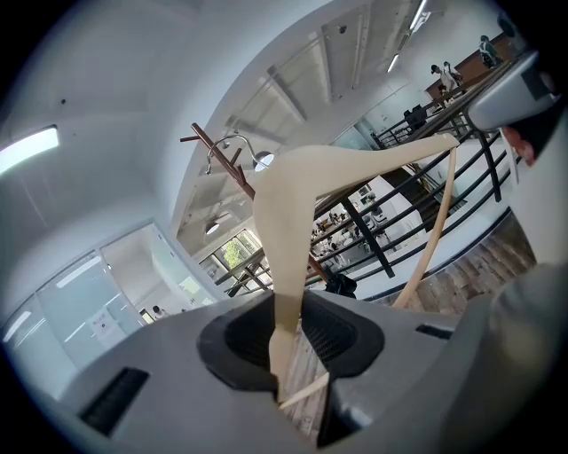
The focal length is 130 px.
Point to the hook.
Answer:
[235,136]

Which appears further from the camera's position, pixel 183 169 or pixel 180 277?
pixel 180 277

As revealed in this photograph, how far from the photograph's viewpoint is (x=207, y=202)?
15.682ft

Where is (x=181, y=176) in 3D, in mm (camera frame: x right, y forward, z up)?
(-1223, 1301, 583)

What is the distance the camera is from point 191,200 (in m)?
3.84

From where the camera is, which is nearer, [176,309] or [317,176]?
[317,176]

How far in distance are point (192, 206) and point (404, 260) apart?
212.94 inches

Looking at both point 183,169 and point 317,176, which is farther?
point 183,169

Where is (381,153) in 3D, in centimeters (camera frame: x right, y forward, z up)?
(9.3, 10.5, 7.0)

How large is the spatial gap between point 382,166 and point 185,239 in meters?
5.77

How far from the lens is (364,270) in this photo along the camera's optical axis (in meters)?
1.18

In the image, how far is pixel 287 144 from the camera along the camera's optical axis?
217.42 inches

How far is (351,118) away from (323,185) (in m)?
6.88

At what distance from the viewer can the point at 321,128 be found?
4936mm

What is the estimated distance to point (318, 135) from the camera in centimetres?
512.1

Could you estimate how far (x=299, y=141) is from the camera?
5.38 meters

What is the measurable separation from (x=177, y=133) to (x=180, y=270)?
2.01 metres

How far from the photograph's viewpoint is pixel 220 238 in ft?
18.26
